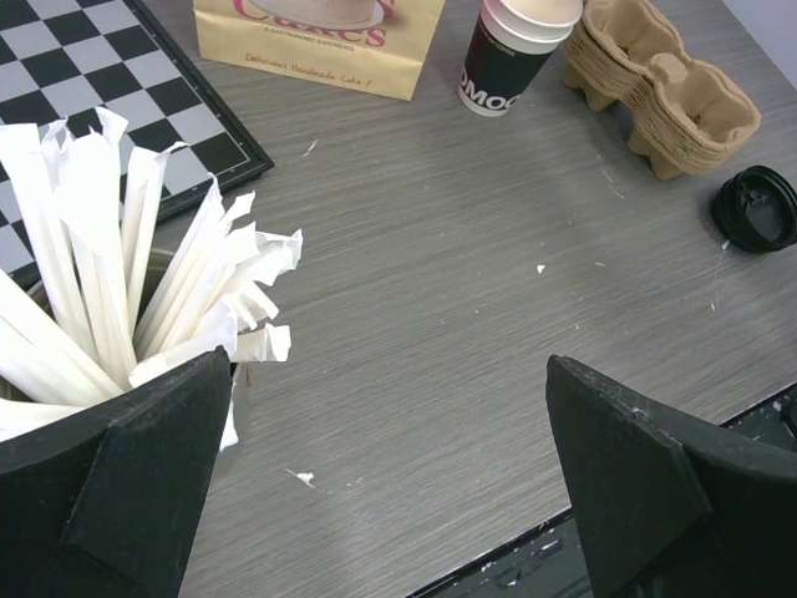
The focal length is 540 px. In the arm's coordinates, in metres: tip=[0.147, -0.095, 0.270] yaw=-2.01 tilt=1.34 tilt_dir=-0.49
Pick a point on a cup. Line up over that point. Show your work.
Cup: at (522, 25)
Where the gripper would land: (306, 489)
Offset right in the picture ≈ 0.142 m
Offset up in the picture ≈ 0.364 m
Picture right, in the arm's axes = (cos(yaw), sin(yaw)) = (cos(-2.01), sin(-2.01)) = (-0.425, -0.905)
Picture up, in the arm's axes = (-sin(yaw), cos(yaw)) = (0.905, -0.425)
Move = offset right × picture right + offset up × picture up = 0.142 × (-0.425, -0.905) + 0.364 × (0.905, -0.425) = (0.269, -0.283) m
Target = tip + move = (0.147, -0.095) + (0.269, -0.283) = (0.416, -0.378) m
Distance to move = √(0.269² + (-0.283)²) = 0.390 m
Already lined up (within 0.02 m)? 0.390 ≥ 0.02, so no
